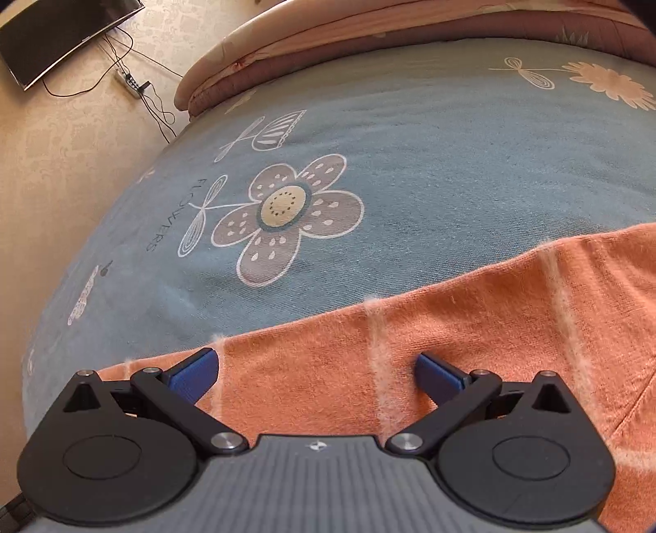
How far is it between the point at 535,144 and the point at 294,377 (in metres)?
0.269

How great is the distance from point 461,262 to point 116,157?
1.532 m

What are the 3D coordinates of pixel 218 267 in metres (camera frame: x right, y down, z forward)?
(-0.096, -0.014, 0.287)

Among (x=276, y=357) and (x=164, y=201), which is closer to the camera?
(x=276, y=357)

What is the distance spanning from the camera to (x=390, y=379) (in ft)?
0.491

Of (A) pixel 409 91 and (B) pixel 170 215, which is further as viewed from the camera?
(B) pixel 170 215

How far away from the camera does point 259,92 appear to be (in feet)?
2.108

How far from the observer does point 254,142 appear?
1.403 ft

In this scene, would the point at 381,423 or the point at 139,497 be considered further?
the point at 381,423

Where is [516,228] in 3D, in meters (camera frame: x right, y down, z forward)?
(0.130, -0.035, 0.167)

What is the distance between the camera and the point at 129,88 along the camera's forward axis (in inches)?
41.45

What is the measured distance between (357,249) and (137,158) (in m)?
1.471

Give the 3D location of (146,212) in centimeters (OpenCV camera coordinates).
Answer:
(-32.3, -13.0, 50.1)

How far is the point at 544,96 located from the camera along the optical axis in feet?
0.724

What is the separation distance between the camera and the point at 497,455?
4.7 cm

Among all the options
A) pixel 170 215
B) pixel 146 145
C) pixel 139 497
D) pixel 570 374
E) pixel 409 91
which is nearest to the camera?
pixel 139 497

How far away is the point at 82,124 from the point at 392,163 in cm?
147.4

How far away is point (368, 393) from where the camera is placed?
15.0 centimetres

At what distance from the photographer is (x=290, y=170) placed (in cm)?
33.2

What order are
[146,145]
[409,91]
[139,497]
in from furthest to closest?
[146,145] → [409,91] → [139,497]

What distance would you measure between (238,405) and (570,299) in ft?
0.674

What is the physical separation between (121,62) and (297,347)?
65.99 inches

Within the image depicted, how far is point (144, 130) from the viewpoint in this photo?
1207 mm
